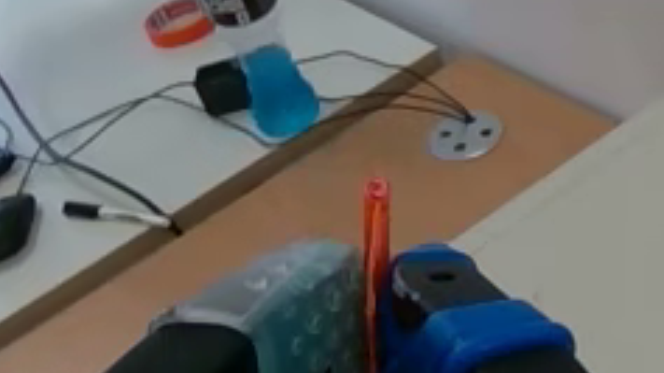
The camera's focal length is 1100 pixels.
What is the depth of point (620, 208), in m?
0.63
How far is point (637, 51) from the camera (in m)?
0.97
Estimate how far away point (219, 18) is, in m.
1.05
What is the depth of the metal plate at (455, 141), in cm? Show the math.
Actual size ≈ 7.2 cm
Edge pixels: (428, 143), (500, 131)
Size in pixels = √((500 - 428)² + (143 - 131)²) = 73 px
Depth = focal length · actual size / size in pixels = 1100 · 7.2 / 73 = 108.5 cm
